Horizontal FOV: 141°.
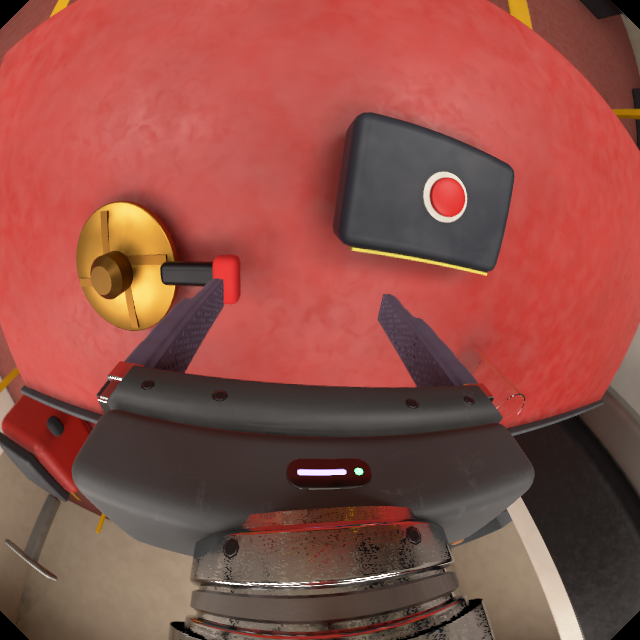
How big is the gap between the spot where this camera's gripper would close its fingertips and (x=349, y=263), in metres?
0.13

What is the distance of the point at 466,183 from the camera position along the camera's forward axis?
21.1cm

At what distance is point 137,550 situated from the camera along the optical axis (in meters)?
2.79

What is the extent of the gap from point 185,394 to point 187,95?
34.1 cm

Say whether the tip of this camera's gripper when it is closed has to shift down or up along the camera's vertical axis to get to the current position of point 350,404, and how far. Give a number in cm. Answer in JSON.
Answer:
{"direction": "down", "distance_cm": 4.1}

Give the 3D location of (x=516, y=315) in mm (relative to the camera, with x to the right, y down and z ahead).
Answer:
(349, -8, 372)

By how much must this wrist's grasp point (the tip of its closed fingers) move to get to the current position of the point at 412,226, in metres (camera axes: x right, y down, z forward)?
(0.103, -0.074, 0.023)

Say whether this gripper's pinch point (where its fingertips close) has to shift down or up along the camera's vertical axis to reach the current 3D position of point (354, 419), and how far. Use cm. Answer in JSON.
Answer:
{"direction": "down", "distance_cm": 4.4}

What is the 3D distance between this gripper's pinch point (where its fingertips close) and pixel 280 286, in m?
0.12

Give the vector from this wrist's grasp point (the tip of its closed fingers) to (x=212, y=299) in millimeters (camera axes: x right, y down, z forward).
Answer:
(-61, 2, -38)

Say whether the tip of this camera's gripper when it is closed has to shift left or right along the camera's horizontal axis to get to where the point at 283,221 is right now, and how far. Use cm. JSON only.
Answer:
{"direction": "left", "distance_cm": 2.9}

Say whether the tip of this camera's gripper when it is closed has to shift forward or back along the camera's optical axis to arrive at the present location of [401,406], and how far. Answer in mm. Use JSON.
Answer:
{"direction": "back", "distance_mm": 133}

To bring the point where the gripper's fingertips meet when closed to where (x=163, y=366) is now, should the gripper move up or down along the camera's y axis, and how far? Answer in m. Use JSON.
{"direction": "down", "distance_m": 0.037}

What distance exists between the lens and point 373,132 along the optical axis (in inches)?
7.42

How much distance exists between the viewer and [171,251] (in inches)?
10.36

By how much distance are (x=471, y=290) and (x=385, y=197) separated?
22.0 cm

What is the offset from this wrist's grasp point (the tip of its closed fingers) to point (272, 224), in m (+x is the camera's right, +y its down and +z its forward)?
(-0.042, -0.095, 0.079)

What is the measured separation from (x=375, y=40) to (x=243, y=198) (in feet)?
0.89

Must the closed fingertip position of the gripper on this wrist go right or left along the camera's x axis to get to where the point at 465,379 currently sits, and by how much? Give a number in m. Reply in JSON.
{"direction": "right", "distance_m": 0.083}

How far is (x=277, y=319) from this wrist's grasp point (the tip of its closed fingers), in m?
0.14
